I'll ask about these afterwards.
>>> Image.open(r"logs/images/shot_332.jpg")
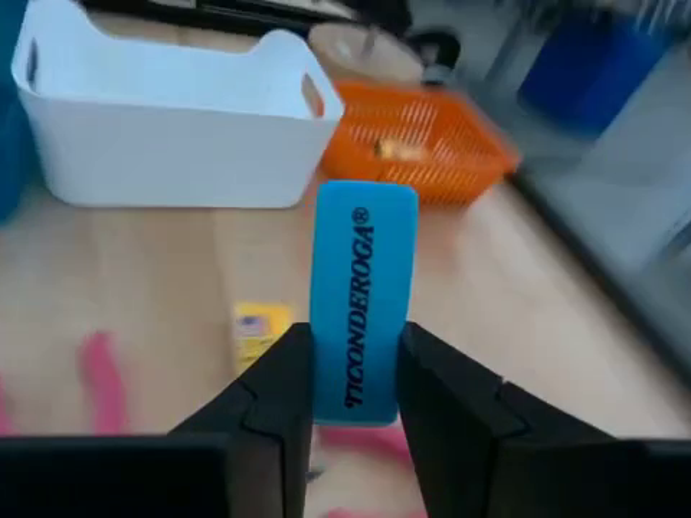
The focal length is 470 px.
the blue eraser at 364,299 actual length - 5.1 cm
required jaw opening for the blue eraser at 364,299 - 2.1 cm
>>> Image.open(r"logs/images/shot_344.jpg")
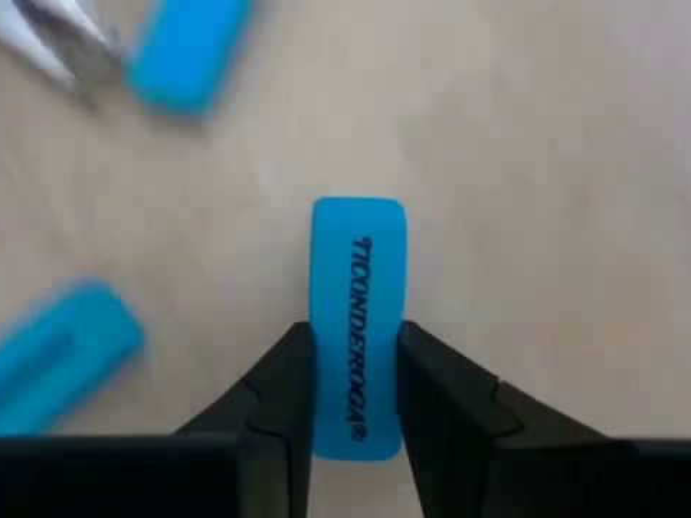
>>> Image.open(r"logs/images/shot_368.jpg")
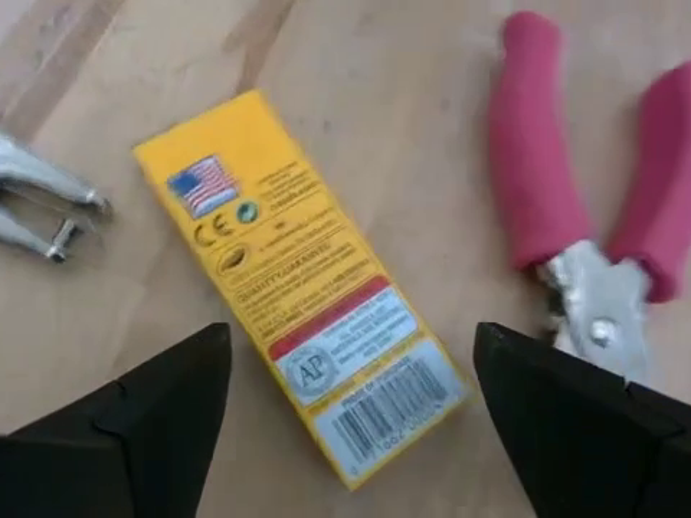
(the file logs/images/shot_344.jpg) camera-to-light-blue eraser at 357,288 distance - 9.9 cm
